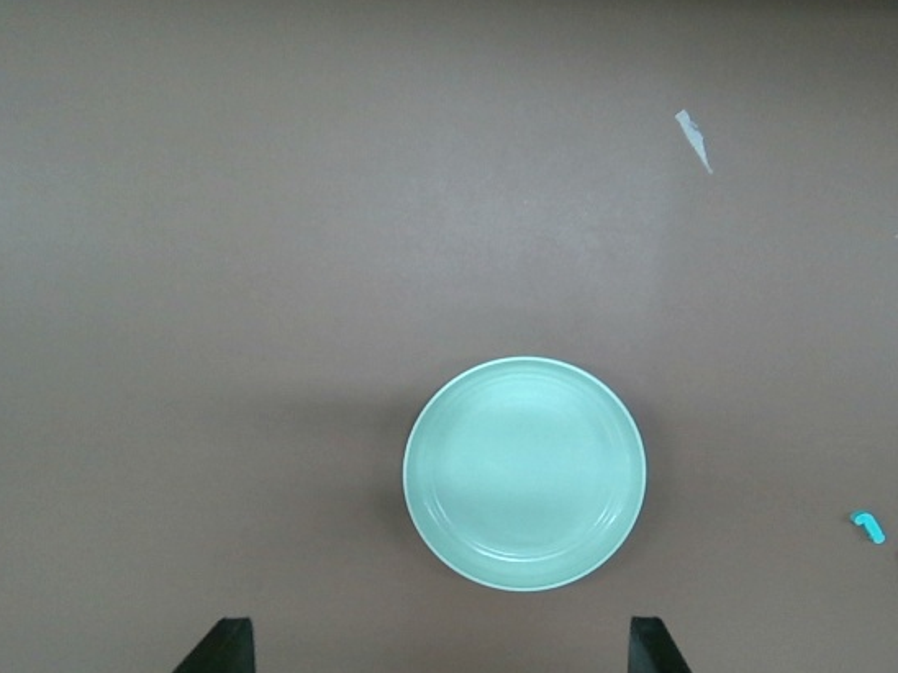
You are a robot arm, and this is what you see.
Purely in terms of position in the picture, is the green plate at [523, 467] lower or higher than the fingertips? higher
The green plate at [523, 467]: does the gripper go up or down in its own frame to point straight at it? down
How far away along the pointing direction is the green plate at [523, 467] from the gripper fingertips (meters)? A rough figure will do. roughly 0.37 meters
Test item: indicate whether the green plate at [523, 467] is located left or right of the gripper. right
